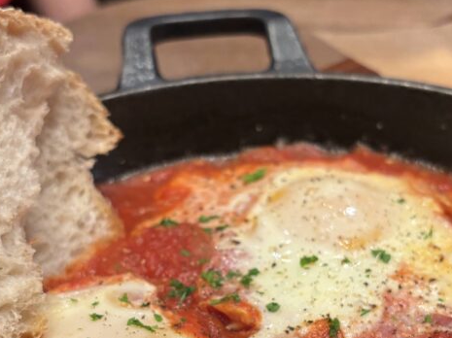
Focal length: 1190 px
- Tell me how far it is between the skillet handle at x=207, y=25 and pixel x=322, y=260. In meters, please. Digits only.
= 0.126
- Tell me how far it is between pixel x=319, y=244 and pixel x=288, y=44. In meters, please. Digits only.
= 0.107
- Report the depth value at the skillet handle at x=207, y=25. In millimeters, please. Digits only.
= 510
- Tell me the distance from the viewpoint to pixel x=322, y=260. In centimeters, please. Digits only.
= 45.0
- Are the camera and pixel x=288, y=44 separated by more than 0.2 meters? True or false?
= True
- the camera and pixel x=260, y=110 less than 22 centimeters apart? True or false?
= False
